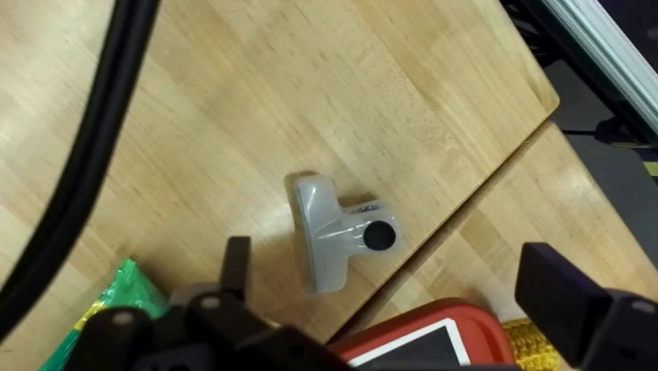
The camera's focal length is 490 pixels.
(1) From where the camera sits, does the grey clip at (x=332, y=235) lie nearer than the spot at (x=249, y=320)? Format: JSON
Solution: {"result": false}
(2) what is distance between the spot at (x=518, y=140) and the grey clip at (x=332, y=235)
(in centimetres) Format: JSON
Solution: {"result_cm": 18.4}
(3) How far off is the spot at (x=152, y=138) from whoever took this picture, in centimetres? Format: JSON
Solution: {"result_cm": 32.0}
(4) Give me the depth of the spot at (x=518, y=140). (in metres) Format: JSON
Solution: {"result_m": 0.417}
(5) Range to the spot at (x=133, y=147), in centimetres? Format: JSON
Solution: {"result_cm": 31.7}
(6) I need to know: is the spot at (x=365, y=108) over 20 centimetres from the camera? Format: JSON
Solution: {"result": true}
